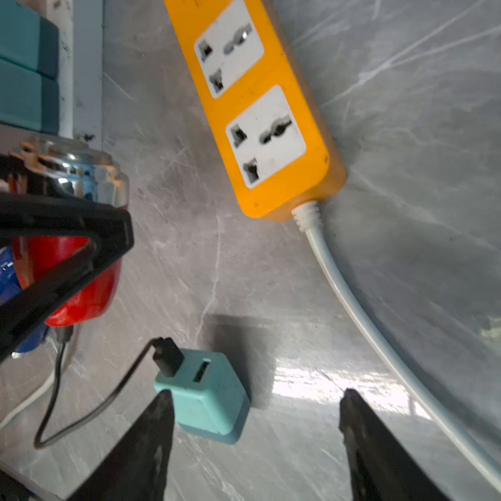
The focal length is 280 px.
> The teal adapter, left of the hand or right of it?
Left.
> How far does the arm still need to advance before the fingertips are even with the white power strip? I need it in centimeters.
Approximately 20.1 cm.
> Alignment to the white power strip, two components please: lateral and vertical. I need it in centimeters.
Left by 14.3 cm, then up by 10.8 cm.
> How much does the wrist need to advance for the fingertips to be even with the teal adapter? I need it in centimeters.
Approximately 3.7 cm.
